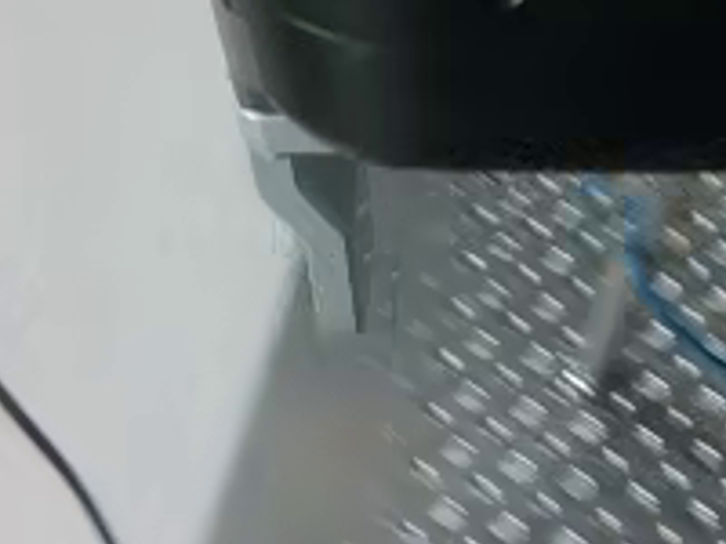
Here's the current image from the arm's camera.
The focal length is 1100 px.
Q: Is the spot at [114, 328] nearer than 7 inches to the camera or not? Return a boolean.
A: false
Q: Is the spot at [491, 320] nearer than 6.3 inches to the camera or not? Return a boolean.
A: false
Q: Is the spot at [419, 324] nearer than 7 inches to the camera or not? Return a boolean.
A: false
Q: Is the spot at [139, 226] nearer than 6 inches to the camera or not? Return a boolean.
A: false
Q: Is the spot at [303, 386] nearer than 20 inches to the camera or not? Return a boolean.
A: true
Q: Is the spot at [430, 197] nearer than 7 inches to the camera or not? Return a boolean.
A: false
